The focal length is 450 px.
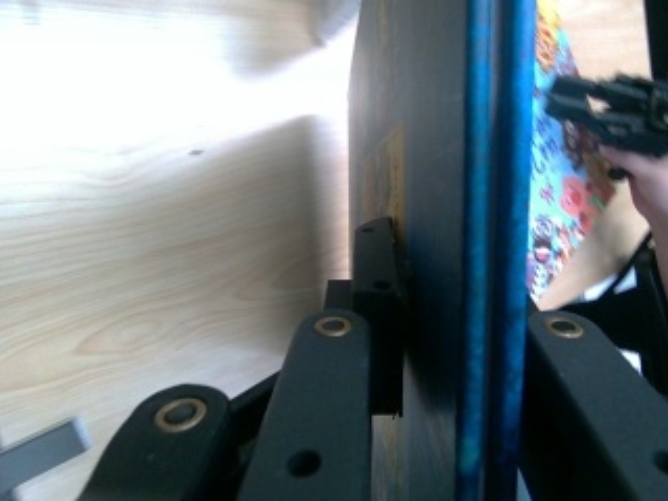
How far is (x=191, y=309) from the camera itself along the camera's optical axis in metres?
0.31

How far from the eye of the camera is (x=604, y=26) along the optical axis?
0.55m

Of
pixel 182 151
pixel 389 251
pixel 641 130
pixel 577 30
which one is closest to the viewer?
pixel 389 251

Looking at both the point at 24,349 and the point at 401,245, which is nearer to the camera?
the point at 401,245

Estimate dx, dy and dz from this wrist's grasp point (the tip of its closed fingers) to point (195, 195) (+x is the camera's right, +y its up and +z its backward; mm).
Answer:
(-111, 39, -199)

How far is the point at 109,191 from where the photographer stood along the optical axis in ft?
0.94

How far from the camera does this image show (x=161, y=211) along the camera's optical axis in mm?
300

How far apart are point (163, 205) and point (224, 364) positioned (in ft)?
0.38

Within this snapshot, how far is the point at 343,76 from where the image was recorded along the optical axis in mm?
363

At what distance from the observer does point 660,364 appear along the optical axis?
0.53 metres

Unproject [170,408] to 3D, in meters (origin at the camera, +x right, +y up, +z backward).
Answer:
(-0.022, -0.021, -0.064)

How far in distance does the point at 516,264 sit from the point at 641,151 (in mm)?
469

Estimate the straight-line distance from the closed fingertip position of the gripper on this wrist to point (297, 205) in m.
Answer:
0.24

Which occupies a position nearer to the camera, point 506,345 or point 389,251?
point 506,345

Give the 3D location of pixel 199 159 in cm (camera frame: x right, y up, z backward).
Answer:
(-8.9, 6.0, -31.0)

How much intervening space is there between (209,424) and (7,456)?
0.27m

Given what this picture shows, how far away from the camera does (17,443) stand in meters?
0.27

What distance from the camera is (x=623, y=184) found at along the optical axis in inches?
22.75

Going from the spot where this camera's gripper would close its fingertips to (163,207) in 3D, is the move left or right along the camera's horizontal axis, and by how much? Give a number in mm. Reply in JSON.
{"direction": "left", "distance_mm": 128}

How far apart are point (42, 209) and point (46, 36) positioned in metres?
0.10

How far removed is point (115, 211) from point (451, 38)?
0.27 metres

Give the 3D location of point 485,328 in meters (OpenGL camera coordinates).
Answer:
(0.021, -0.011, -0.061)

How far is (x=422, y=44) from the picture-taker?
81 millimetres

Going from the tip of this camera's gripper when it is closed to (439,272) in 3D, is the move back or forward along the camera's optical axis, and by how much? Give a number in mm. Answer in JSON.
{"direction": "back", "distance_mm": 39}

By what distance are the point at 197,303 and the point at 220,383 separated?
58 mm

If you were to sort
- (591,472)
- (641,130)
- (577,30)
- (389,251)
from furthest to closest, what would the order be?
(577,30) > (641,130) > (389,251) > (591,472)

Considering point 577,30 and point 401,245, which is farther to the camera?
point 577,30
